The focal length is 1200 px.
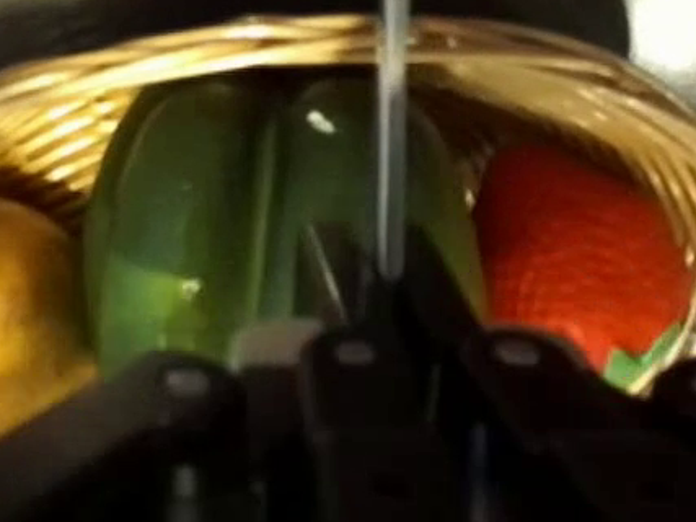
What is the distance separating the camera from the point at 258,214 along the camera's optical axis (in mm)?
211

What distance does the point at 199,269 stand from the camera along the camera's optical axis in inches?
8.23

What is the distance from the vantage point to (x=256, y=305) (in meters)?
0.209

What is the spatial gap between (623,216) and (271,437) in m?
0.139

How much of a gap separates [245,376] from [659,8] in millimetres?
173

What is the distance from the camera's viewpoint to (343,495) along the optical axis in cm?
9.9

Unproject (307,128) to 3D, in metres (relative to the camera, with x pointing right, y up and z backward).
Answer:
(-0.007, 0.024, -0.212)

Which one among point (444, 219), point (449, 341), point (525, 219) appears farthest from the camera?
point (525, 219)

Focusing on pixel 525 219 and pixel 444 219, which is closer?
pixel 444 219

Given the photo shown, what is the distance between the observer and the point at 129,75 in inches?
7.91

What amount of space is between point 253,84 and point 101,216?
0.041 metres

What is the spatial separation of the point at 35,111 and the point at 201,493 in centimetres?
13.8

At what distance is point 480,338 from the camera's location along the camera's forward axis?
0.137m

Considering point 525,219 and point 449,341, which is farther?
point 525,219

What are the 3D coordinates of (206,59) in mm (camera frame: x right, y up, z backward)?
(-24, 34, -201)

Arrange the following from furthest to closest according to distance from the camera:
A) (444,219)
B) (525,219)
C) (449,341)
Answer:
(525,219)
(444,219)
(449,341)

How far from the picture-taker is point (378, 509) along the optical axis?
3.83 inches

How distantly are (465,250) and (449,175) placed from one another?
15 millimetres

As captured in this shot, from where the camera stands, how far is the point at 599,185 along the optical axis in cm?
24.7

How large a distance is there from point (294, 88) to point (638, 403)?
10.6 cm

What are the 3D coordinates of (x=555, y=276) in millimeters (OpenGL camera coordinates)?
(39, -3, -242)

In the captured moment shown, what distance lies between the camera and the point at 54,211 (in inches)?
10.38
